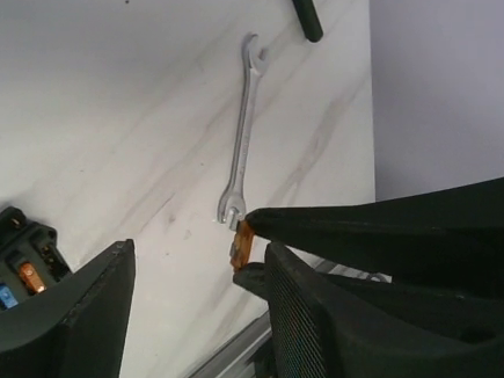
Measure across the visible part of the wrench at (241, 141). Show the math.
True span ≈ 17.5 cm
Opposite edges: (229, 227), (258, 35)
Span in pixels = √((258 − 229)² + (227 − 35)²) = 194 px
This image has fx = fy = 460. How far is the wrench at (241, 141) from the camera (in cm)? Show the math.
Distance = focal length × true span ÷ span in pixels = 460 × 17.5 ÷ 194 = 41.5 cm
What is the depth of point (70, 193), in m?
0.279
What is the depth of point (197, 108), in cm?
35.8
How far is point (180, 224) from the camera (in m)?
0.355
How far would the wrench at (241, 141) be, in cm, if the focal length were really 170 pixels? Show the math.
Distance = focal length × true span ÷ span in pixels = 170 × 17.5 ÷ 194 = 15.3 cm
